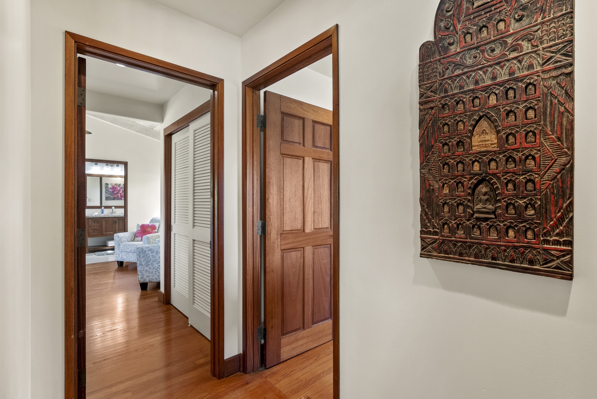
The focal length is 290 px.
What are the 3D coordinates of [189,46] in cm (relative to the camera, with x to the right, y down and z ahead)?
(-75, -106, 202)

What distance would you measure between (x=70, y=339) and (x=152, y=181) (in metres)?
6.98

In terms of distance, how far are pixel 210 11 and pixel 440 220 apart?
1.95m

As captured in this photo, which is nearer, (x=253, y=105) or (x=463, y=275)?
(x=463, y=275)

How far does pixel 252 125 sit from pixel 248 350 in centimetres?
167

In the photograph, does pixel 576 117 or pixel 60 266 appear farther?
pixel 60 266

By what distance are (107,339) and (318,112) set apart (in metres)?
2.85

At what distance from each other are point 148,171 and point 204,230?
590 centimetres

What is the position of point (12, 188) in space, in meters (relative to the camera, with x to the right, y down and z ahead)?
(-1.00, -0.04, 1.03)

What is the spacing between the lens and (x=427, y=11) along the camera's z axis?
114 cm

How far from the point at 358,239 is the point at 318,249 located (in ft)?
3.73

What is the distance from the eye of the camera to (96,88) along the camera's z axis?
353 cm

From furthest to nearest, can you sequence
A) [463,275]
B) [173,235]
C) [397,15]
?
1. [173,235]
2. [397,15]
3. [463,275]

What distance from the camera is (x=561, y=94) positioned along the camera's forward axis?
84 centimetres

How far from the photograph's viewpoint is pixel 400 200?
1.24 m

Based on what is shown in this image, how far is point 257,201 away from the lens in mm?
2199

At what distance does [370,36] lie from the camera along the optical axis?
4.43 feet

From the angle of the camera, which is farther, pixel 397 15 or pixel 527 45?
pixel 397 15

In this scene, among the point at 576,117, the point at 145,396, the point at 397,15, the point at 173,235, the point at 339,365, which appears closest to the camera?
the point at 576,117

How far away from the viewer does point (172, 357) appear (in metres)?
2.41

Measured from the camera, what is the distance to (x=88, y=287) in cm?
440

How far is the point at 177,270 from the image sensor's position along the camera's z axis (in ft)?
11.4

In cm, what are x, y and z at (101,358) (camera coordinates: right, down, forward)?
(-162, 130, 242)
